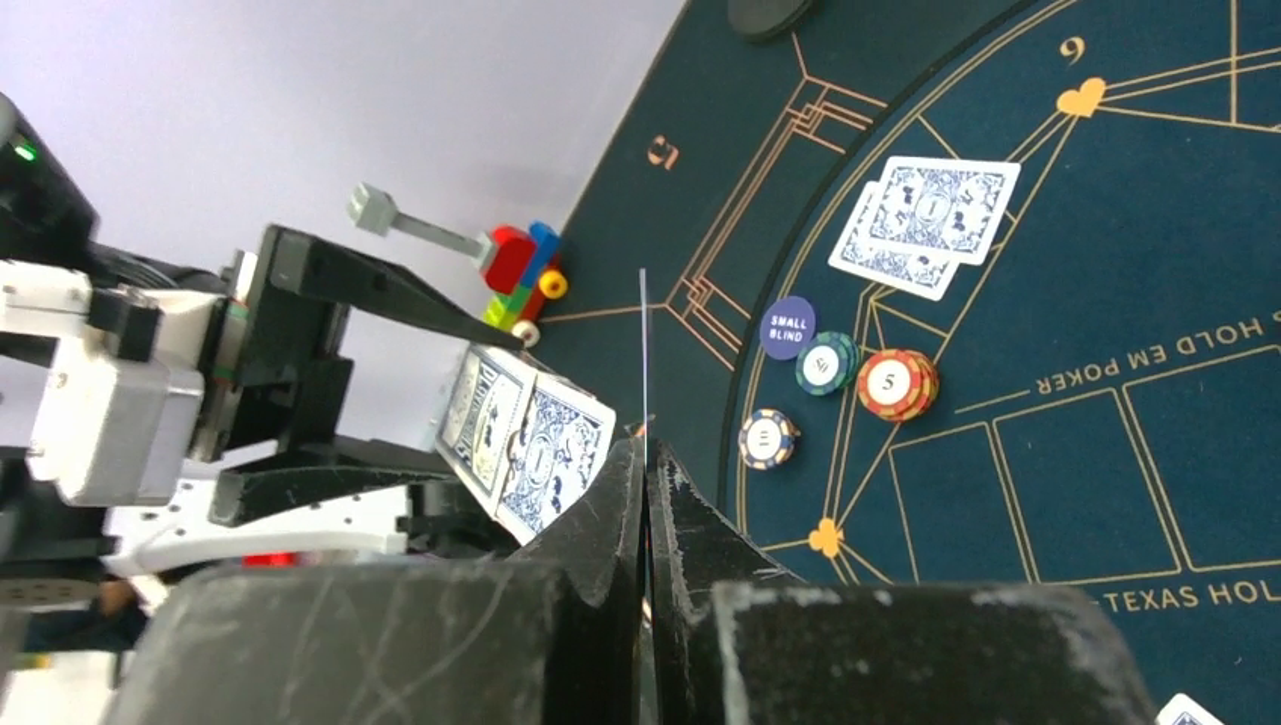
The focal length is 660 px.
Would you mind estimating how wide the dealt card seen at x=944, y=195 is in centimeters?
Answer: 8 cm.
From the camera, how far is the dealt card seen at x=944, y=195 in centimeters?
Answer: 41 cm.
Please report the distance between the lens and the blue-backed card seen at x=558, y=449. [centimeters]
Answer: 25 cm.
The dealt card seen at x=944, y=195 from the blue-backed card seen at x=558, y=449, distance in centimeters?
Answer: 31 cm.
